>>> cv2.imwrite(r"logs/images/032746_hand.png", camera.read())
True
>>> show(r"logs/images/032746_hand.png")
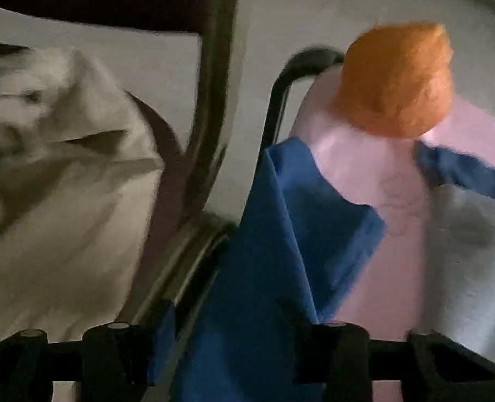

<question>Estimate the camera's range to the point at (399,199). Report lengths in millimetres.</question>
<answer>291 millimeters.</answer>
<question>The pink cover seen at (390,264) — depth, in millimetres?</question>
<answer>257 millimeters.</answer>
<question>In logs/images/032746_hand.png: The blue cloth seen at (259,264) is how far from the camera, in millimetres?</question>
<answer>223 millimeters.</answer>
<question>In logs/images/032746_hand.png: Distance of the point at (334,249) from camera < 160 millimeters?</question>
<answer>No.</answer>
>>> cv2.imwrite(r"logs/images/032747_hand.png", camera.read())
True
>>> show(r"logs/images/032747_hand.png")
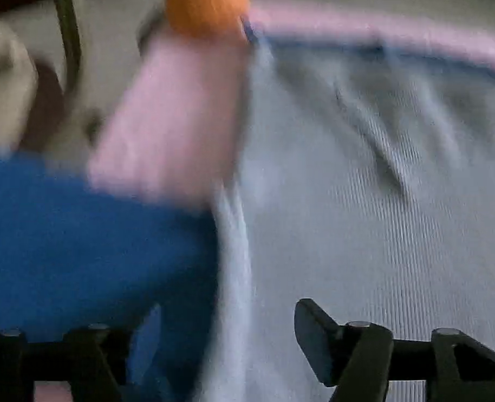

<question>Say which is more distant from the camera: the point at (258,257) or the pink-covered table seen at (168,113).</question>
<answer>The pink-covered table seen at (168,113).</answer>
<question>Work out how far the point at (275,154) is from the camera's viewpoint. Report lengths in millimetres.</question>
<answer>295 millimeters.</answer>
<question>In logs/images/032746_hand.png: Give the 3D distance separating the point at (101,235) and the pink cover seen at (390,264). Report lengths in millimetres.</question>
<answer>183 millimeters.</answer>
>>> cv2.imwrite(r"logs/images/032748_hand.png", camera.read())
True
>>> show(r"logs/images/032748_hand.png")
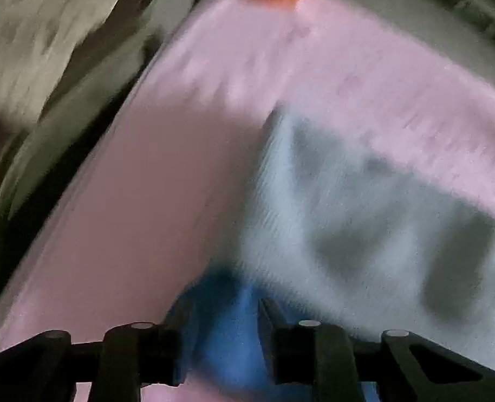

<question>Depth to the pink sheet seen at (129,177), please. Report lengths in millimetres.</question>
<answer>266 millimeters.</answer>
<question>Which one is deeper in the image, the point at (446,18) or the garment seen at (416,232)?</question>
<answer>The point at (446,18).</answer>
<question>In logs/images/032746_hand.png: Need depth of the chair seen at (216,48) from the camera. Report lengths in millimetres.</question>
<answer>241 millimeters.</answer>
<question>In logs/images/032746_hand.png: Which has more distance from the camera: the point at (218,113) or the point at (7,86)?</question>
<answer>The point at (218,113).</answer>
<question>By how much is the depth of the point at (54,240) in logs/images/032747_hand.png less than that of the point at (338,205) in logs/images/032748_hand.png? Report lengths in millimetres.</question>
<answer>66 millimeters.</answer>
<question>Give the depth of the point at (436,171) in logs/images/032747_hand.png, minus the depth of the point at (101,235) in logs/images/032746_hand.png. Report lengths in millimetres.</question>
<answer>115 millimeters.</answer>
